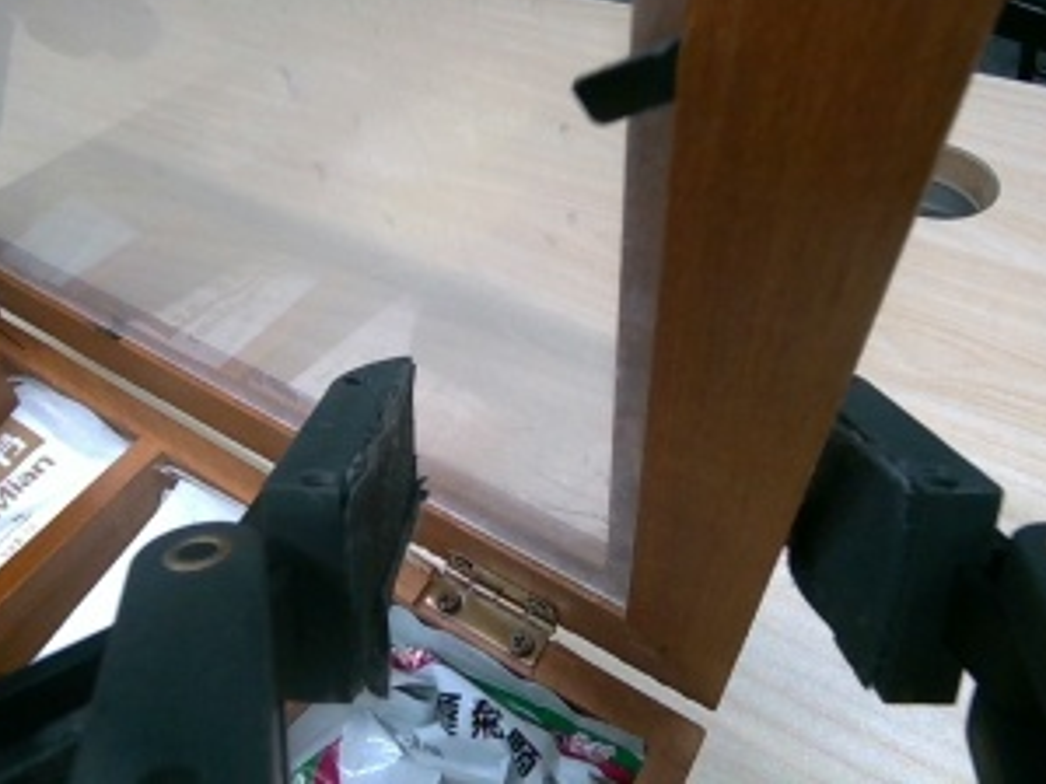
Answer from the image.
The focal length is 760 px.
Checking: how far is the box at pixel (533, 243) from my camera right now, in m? 0.073
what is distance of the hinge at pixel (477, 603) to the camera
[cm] 14.2
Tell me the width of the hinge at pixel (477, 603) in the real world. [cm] 1.3
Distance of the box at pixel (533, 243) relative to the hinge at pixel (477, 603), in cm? 8.9
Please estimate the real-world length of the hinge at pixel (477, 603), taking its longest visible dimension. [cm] 2.5
